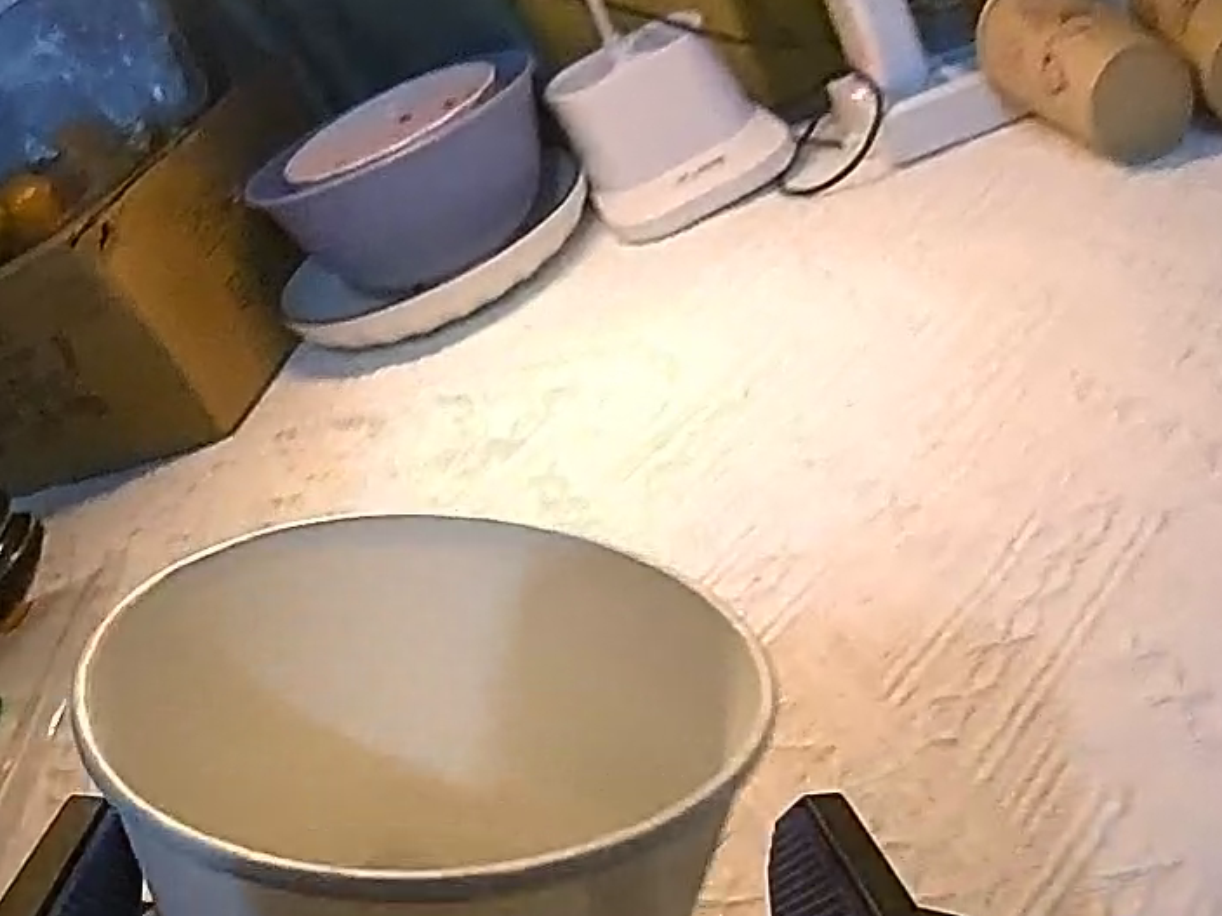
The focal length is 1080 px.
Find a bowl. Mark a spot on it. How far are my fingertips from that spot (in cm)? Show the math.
Where the fingertips would meet: pixel (465, 820), depth ≈ 12.9 cm
Bowl: pixel (416, 212), depth ≈ 49.0 cm
Ahead = object depth - fingertip depth = 49.0 - 12.9 = 36.1 cm
Right of the fingertips ≈ -2.0 cm
Down from the fingertips ≈ -18.3 cm
Straight-line distance = sqrt(ahead^2 + right^2 + down^2) = sqrt(36.1^2 + (-2.0)^2 + (-18.3)^2) = 40.5 cm
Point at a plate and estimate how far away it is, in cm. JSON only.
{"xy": [329, 313], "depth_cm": 54.6}
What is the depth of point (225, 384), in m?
0.529
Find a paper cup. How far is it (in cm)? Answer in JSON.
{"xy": [416, 769], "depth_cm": 14.2}
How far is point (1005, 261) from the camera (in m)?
0.342
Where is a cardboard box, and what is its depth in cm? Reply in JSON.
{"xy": [126, 338], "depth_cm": 49.4}
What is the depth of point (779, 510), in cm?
30.7
